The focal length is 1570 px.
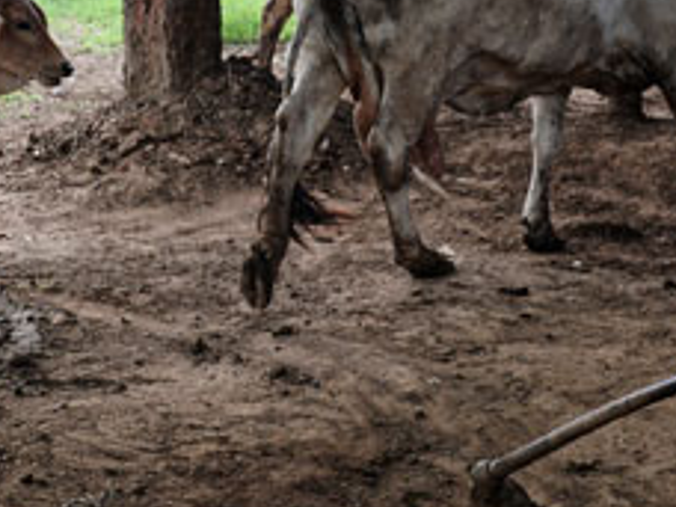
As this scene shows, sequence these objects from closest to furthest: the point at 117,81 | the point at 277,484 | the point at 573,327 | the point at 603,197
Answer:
the point at 277,484 < the point at 573,327 < the point at 603,197 < the point at 117,81

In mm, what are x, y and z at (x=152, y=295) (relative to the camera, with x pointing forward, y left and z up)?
(6500, 762, -172)

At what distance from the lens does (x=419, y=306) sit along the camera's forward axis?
620cm

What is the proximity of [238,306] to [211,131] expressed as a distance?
98.3 inches

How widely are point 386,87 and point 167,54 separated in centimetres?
286

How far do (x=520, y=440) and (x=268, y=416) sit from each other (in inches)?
32.0

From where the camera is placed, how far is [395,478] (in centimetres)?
459

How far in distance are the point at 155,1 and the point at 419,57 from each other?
116 inches

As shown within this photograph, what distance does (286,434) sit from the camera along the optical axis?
4.87 metres

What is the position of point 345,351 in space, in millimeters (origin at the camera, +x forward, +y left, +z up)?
(5650, -28, -353)

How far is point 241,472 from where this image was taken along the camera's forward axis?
15.2ft

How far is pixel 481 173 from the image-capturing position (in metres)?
8.49

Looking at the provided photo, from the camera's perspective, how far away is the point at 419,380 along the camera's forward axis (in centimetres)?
532

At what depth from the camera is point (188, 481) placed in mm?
4561

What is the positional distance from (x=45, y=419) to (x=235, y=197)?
3328 mm

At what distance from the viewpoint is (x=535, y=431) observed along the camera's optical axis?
484 centimetres

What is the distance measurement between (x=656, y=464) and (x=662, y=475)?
0.09 m

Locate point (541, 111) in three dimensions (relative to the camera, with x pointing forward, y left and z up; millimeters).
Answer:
(7237, -943, 660)

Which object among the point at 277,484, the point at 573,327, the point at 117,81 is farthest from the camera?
the point at 117,81

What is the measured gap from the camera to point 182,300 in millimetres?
6408

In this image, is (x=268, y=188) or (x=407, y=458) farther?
(x=268, y=188)

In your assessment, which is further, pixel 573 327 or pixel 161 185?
pixel 161 185
